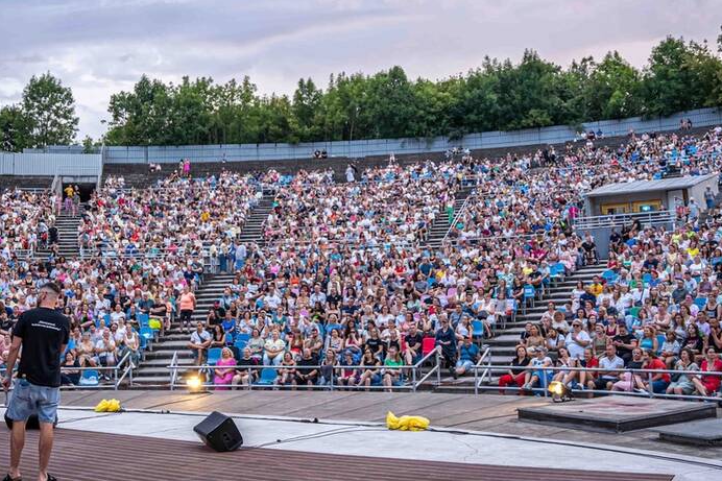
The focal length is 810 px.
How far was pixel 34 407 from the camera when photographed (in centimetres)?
720

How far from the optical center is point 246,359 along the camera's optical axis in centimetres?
1665

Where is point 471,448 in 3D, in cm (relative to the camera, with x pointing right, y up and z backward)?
(121, -229, -881)

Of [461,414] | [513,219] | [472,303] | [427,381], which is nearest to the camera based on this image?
[461,414]

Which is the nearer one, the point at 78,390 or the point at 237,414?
the point at 237,414

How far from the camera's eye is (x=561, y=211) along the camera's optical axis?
90.0ft

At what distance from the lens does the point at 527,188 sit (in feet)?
104

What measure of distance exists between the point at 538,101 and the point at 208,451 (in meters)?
46.4

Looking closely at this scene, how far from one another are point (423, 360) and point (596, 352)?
9.70 feet

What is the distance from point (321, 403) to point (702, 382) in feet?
18.9

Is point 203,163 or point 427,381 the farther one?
point 203,163

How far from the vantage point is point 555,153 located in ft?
128

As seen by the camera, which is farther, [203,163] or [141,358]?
[203,163]

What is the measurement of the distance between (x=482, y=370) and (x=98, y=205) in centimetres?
2430

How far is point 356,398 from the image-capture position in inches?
530

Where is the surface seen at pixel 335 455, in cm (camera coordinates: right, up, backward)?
(-27, -229, -851)

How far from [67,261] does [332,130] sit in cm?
3359

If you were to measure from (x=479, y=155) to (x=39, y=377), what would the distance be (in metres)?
36.9

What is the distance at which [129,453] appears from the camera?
352 inches

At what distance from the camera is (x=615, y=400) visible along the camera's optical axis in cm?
1131

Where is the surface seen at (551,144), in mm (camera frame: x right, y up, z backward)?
(9994, 5026, -42803)

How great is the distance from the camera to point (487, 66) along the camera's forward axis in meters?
61.5

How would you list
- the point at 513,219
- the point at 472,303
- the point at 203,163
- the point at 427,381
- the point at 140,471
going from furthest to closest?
the point at 203,163, the point at 513,219, the point at 472,303, the point at 427,381, the point at 140,471
